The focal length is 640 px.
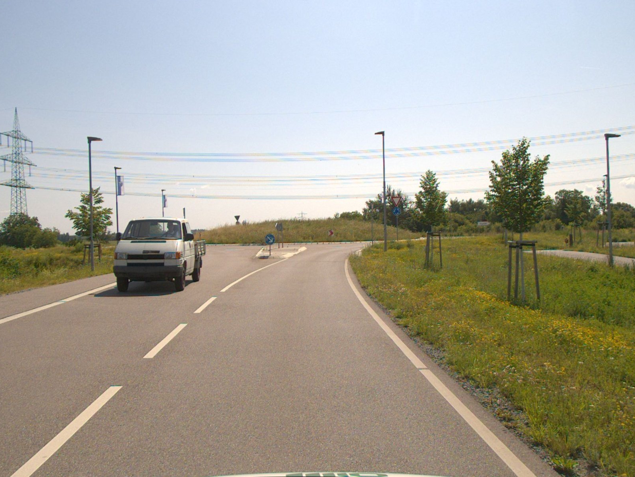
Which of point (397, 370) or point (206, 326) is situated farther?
point (206, 326)

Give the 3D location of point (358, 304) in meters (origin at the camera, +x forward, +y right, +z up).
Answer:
(13.66, 0.87, -1.34)

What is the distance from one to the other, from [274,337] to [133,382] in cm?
312

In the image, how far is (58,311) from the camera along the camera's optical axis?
1285 cm

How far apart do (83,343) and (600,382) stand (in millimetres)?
6608

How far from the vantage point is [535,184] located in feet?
51.0

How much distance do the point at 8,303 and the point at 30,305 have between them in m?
1.06

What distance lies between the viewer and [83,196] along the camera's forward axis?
3027 centimetres

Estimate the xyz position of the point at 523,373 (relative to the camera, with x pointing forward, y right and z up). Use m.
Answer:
(6.35, 2.03, -1.26)

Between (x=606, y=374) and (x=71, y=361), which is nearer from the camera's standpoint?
(x=606, y=374)

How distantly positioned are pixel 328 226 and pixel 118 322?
51203 millimetres

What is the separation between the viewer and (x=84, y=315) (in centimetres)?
1212

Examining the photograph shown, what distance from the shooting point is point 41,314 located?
1238 centimetres

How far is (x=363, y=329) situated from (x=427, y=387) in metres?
3.65

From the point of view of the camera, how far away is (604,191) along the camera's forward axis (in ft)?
139

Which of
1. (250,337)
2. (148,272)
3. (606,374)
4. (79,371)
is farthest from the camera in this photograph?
(148,272)

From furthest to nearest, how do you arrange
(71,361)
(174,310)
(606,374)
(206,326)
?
(174,310)
(206,326)
(71,361)
(606,374)

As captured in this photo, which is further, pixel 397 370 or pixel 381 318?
pixel 381 318

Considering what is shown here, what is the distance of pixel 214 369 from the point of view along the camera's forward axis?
7.17 metres

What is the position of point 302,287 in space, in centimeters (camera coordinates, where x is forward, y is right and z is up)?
(1781, -42, -130)

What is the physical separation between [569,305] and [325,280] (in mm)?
8200

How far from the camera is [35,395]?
612cm

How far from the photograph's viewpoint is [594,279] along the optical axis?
21107 millimetres
